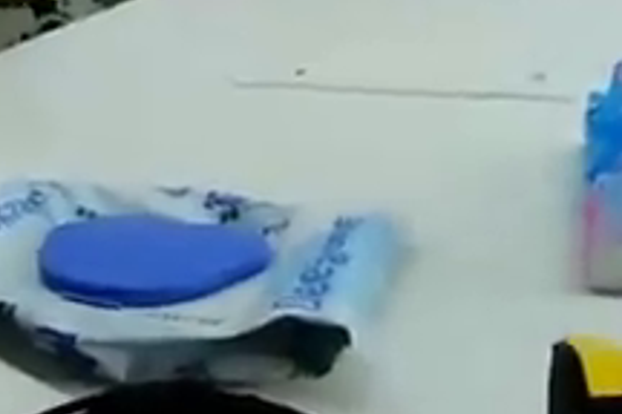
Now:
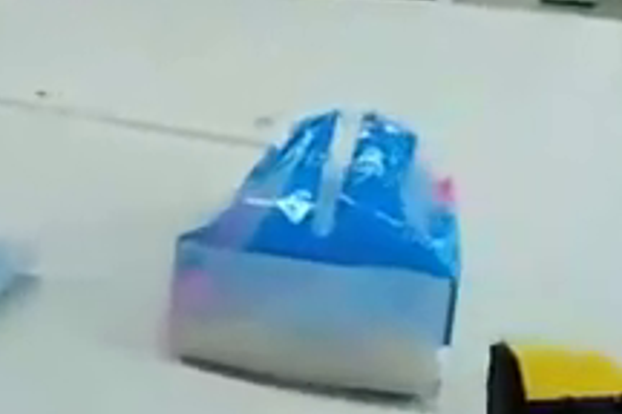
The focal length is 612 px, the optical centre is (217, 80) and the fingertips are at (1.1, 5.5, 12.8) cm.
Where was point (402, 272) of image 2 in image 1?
out of view
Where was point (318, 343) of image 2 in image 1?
out of view
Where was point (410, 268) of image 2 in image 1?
out of view
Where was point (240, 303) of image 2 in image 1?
out of view
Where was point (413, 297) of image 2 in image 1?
out of view
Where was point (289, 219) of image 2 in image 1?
out of view
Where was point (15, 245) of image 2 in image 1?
[395, 214]
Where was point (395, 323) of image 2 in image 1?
out of view
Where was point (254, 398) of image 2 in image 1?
out of view
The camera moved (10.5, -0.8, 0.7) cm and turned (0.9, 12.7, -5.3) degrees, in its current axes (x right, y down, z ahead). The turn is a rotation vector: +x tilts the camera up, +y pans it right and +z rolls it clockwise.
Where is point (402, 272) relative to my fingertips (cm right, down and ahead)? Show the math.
Match in image 1: out of view, so can't triangulate
Depth: about 18.0 cm
Right of the camera: about 5.8 cm
Down from the camera: about 6.1 cm
Offset = (right, down, depth) - fingertips = (5.8, 6.1, 18.0) - (1.1, 5.5, 12.8) = (4.7, 0.6, 5.2) cm
Between the fingers? no
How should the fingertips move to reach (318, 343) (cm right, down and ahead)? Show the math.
Match in image 1: out of view, so can't triangulate
Depth: about 19.1 cm
Right of the camera: about 3.4 cm
Down from the camera: about 8.9 cm
Offset = (right, down, depth) - fingertips = (3.4, 8.9, 19.1) - (1.1, 5.5, 12.8) = (2.3, 3.4, 6.3) cm
Between the fingers? no
